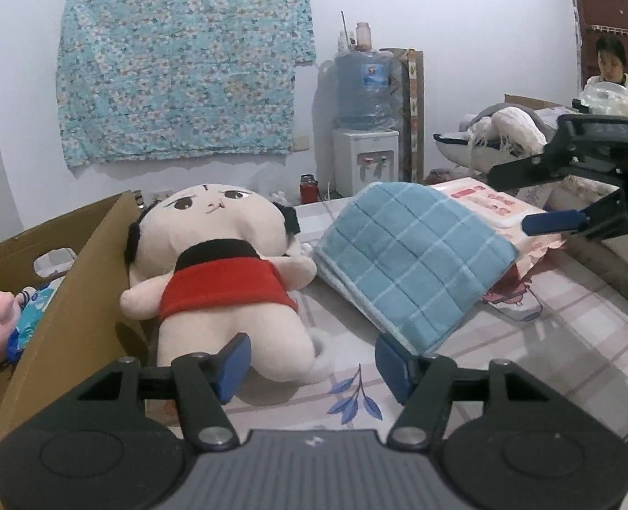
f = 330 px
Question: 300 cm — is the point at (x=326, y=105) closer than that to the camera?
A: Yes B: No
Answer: A: Yes

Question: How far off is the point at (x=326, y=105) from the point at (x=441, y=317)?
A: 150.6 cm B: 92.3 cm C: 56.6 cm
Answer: A: 150.6 cm

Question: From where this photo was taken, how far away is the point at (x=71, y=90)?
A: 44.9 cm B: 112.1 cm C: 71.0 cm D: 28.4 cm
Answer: B: 112.1 cm

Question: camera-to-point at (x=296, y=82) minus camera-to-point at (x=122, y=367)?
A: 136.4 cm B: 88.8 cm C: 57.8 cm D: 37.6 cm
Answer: A: 136.4 cm

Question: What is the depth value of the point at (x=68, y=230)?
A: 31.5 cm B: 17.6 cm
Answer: A: 31.5 cm

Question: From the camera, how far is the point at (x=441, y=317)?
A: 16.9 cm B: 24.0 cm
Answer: B: 24.0 cm

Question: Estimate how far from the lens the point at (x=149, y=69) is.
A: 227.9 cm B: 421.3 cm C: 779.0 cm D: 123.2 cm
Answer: D: 123.2 cm

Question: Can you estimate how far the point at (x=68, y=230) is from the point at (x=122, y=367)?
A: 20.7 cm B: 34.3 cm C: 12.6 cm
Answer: B: 34.3 cm

